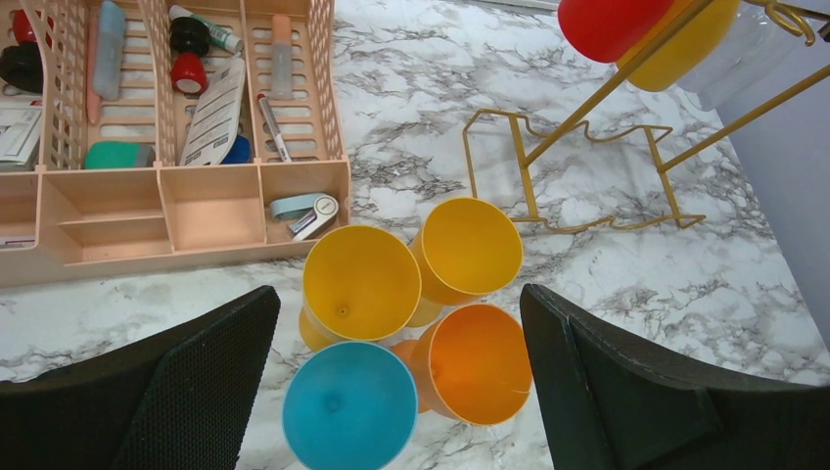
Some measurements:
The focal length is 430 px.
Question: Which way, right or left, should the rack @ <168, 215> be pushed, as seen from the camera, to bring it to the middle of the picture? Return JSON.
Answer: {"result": "right"}

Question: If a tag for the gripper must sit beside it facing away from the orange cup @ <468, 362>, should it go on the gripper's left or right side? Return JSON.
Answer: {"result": "left"}

